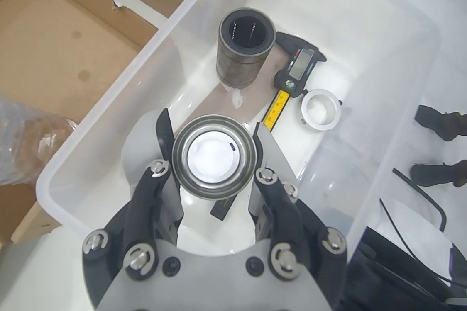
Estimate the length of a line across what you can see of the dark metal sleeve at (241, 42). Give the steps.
True size ≈ 7.8 cm
Edge pixels: (222, 81), (258, 11)
Size in pixels = √((258 - 222)² + (81 - 11)²) = 79 px
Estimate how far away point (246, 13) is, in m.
0.180
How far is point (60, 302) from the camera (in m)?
0.191
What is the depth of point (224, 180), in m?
0.106
